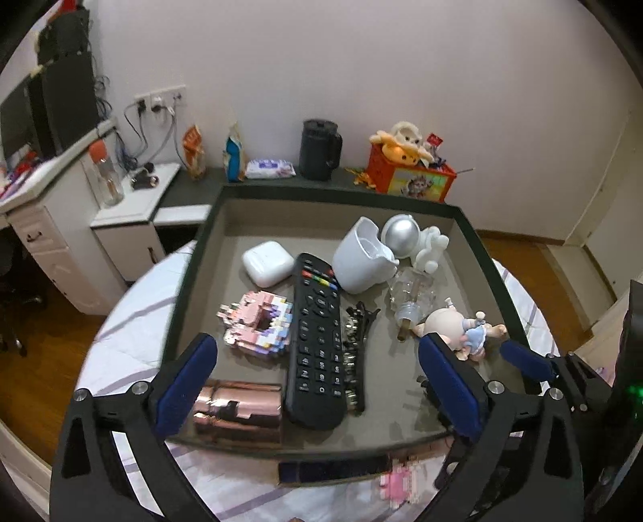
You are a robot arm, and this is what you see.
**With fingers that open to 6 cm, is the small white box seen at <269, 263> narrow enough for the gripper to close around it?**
Yep.

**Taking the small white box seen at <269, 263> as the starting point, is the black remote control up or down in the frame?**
Down.

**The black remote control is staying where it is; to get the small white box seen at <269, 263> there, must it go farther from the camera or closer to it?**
Closer.

